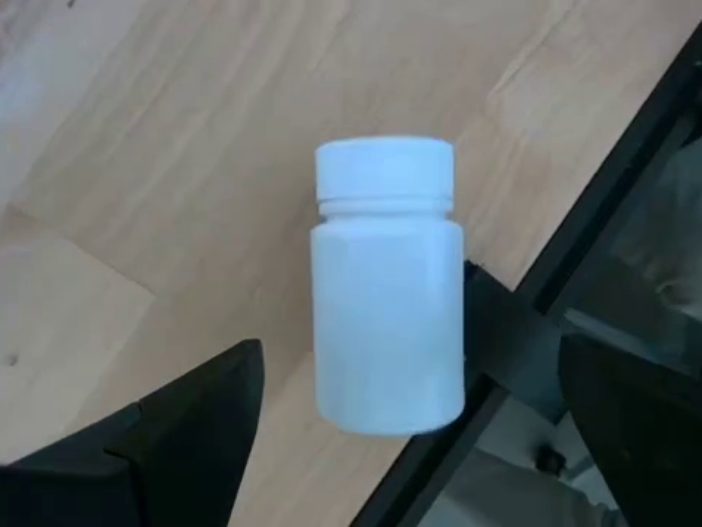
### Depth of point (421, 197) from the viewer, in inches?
4.4 inches.

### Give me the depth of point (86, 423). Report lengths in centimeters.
14.1 centimeters.

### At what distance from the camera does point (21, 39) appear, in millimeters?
129 millimeters.

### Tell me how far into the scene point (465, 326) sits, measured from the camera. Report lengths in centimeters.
14.4 centimeters.

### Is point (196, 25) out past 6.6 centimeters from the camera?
Yes.

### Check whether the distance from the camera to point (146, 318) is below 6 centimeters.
No.

